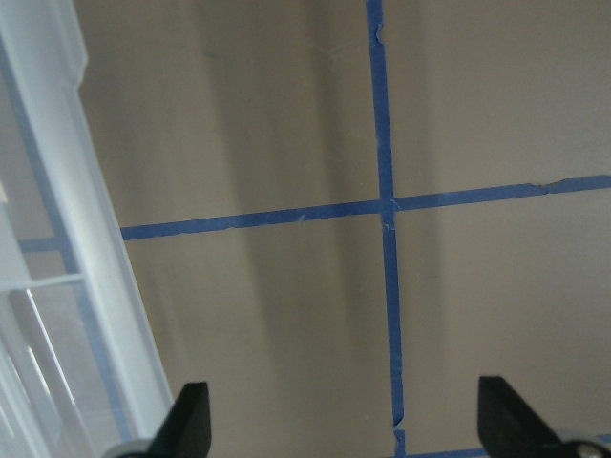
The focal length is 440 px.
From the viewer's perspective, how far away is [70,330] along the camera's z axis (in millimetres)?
349

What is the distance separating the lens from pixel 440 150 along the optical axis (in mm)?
307

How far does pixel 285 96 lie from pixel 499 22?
0.144 m

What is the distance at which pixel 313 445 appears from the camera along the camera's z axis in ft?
1.281

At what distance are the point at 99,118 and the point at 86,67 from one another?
0.033m

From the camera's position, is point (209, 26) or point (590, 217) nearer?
point (209, 26)

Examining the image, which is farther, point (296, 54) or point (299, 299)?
point (299, 299)

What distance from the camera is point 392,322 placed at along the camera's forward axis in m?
0.351

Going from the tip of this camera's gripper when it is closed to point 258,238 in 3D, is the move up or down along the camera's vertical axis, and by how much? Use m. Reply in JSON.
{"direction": "up", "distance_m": 0.051}

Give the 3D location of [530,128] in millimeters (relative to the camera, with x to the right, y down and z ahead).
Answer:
(152, -69, 303)

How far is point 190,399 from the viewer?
13.2 centimetres

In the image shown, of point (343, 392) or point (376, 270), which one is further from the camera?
point (343, 392)

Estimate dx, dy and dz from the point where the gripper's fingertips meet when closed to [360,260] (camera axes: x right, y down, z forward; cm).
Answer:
(2.8, -3.4, 17.3)

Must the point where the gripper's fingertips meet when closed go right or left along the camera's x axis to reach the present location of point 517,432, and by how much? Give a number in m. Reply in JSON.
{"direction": "right", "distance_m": 0.044}

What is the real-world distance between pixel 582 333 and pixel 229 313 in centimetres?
28.3

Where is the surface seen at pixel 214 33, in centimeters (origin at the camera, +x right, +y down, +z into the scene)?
(-5.9, -12.4, 28.1)

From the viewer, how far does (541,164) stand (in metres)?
0.311

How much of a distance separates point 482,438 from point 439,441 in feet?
0.931

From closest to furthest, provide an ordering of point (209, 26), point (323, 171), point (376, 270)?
point (209, 26), point (323, 171), point (376, 270)

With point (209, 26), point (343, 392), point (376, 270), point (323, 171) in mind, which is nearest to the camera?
point (209, 26)

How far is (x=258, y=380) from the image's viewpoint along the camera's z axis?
36.7 cm

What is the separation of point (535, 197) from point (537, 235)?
0.030m

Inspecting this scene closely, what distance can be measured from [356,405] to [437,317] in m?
0.105

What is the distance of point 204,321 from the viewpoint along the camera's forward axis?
34.8 cm

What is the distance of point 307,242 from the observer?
0.328m

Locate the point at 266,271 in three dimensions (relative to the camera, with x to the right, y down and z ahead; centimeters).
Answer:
(-3.1, 3.2, 33.5)

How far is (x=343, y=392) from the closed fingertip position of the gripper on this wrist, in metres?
0.227
